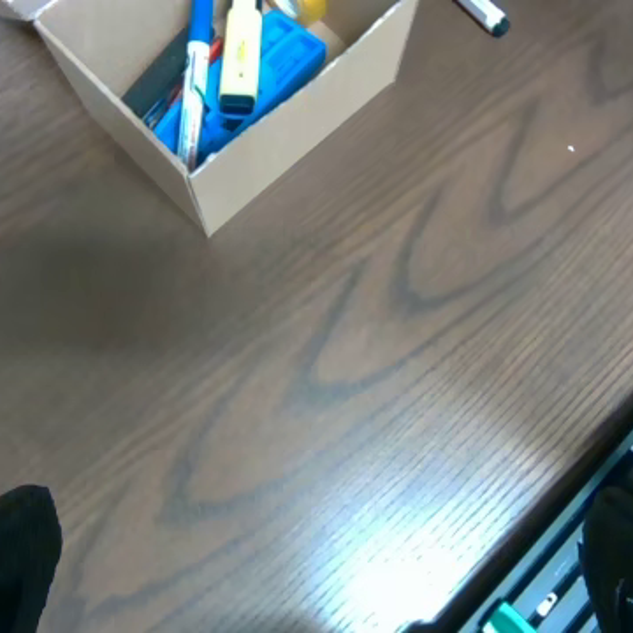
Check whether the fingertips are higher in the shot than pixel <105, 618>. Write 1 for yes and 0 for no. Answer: 1
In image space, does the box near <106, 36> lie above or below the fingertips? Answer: above
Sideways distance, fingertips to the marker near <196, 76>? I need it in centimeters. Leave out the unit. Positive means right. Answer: -8
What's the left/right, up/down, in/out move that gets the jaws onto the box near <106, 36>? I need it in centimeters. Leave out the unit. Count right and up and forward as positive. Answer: (-14, +7, +35)
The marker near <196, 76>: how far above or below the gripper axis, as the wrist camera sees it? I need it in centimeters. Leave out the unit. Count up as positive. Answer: +5
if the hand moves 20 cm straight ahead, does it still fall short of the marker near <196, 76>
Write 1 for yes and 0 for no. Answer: 1
